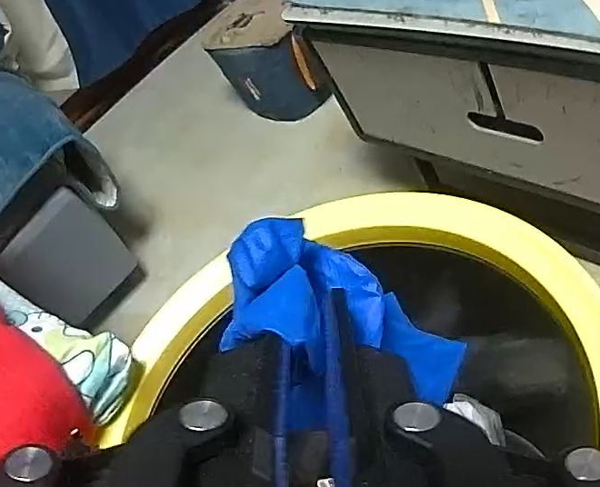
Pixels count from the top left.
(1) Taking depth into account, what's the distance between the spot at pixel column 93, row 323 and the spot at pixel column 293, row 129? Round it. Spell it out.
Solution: sixty-five centimetres
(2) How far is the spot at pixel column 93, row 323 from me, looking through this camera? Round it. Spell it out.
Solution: one hundred twenty centimetres
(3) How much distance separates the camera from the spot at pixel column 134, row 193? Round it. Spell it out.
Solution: one hundred forty-seven centimetres
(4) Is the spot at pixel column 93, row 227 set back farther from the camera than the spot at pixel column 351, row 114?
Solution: yes
